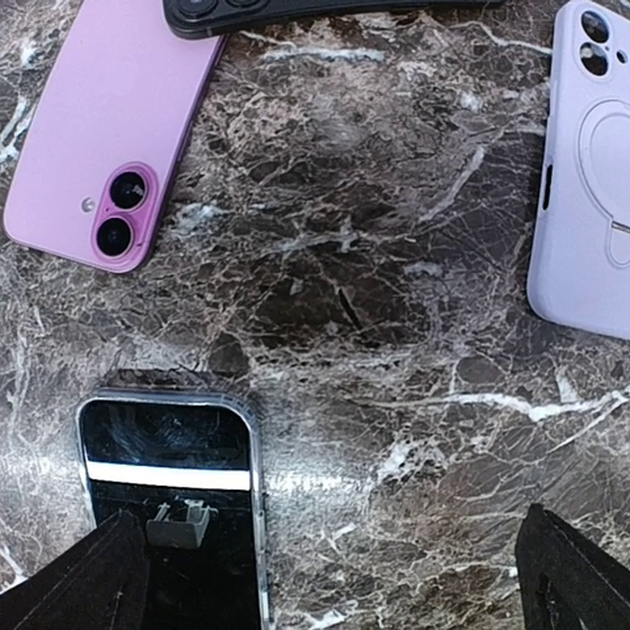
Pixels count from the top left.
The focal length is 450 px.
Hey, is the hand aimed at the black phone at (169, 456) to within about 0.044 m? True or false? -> false
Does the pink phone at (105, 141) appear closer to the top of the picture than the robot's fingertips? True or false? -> true
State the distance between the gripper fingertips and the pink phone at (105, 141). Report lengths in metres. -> 0.157 m
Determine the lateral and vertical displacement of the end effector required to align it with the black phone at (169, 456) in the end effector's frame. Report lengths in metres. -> 0.062 m left; 0.029 m down
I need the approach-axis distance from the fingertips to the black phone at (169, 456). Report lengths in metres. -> 0.058 m
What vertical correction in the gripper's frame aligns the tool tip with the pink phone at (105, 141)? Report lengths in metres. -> 0.083 m up
